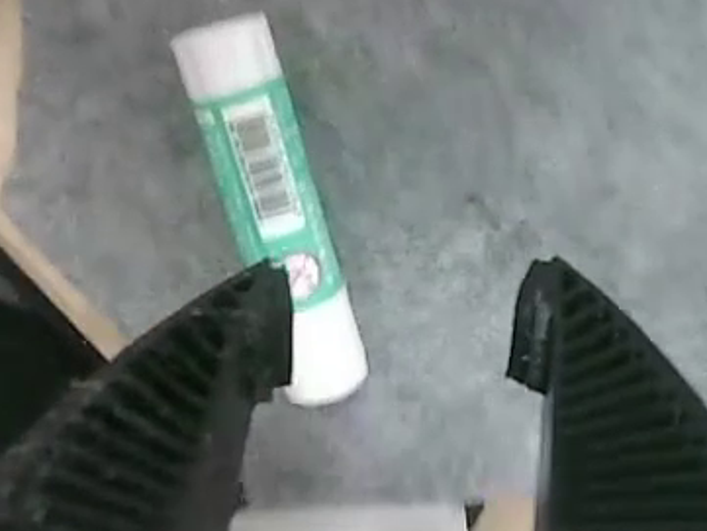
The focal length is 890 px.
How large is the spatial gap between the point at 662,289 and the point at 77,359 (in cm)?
13.3

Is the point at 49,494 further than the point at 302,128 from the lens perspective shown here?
No

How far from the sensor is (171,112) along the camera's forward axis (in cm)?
18.7

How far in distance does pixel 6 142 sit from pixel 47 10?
32mm

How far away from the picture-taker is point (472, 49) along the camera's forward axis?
17.7cm

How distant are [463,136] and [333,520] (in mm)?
92

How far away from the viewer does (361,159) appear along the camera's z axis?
18.8cm

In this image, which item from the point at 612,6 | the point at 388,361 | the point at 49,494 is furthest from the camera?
the point at 388,361

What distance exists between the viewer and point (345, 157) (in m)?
0.188

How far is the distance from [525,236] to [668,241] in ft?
0.099

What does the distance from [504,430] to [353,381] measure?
3.9 cm

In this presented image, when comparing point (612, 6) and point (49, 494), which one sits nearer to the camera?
point (49, 494)

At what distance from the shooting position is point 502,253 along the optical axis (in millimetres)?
194

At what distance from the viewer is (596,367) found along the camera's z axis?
0.111m

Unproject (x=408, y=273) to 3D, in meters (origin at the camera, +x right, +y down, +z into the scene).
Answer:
(0.012, 0.002, 0.197)

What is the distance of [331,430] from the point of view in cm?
21.4

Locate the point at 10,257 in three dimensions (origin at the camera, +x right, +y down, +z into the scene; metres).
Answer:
(-0.079, -0.002, 0.206)

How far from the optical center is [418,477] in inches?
8.55

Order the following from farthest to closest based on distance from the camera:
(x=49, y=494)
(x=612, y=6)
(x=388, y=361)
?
1. (x=388, y=361)
2. (x=612, y=6)
3. (x=49, y=494)

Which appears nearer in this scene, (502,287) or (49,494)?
(49,494)

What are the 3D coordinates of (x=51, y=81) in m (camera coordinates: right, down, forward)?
(-0.064, -0.039, 0.187)

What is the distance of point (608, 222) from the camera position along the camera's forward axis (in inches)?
7.47

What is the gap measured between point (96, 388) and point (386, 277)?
9.9 centimetres
